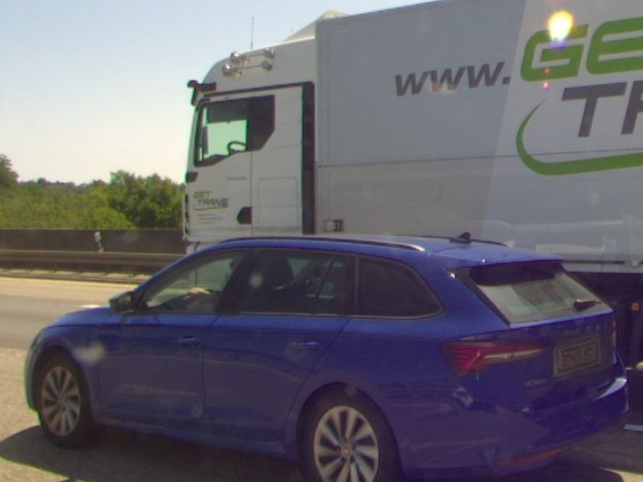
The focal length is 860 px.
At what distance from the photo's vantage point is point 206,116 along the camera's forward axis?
418 inches

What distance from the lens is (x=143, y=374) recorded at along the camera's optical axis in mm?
5932

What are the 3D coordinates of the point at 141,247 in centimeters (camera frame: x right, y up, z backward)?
(-520, -16, -2776)

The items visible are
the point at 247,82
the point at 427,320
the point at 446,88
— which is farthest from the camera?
the point at 247,82

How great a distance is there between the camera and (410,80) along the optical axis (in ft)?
27.8

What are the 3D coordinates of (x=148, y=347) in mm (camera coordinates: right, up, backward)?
(-1050, -651, -5861)

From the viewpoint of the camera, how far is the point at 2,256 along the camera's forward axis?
101 feet

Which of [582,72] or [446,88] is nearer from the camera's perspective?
[582,72]

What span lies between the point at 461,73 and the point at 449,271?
3.77m

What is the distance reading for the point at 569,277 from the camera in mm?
4785

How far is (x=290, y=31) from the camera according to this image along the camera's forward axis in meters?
9.08

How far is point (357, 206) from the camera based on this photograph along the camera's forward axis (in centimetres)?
902

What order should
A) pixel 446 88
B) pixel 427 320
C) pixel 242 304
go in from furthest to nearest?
pixel 446 88 > pixel 242 304 > pixel 427 320

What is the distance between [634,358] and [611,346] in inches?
12.1

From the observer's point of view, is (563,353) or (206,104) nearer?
(563,353)

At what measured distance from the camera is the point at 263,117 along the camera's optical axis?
995cm

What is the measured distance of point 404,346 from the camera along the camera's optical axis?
4.46 m

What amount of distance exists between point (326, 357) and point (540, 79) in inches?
149

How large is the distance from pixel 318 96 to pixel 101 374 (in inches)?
156

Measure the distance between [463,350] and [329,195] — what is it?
5.01 m

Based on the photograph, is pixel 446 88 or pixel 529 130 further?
pixel 446 88

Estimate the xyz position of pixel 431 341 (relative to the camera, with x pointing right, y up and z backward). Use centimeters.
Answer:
(57, -50, -440)

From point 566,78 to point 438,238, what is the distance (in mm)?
2797
